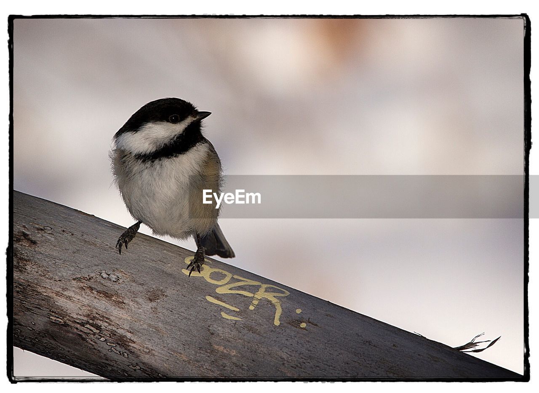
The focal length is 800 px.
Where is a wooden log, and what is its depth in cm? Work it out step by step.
Pixel: (193, 312)
Edge pixels: (16, 274), (521, 376)
Apparent size = sqrt((521 - 16)^2 + (376 - 274)^2) = 515 px
Physical size ≈ 26.0 cm
Distance = focal length * physical size / apparent size = 800 * 26.0 / 515 = 40.4 cm
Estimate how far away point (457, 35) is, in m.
0.434
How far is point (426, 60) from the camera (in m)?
0.433
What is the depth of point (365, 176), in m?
0.433
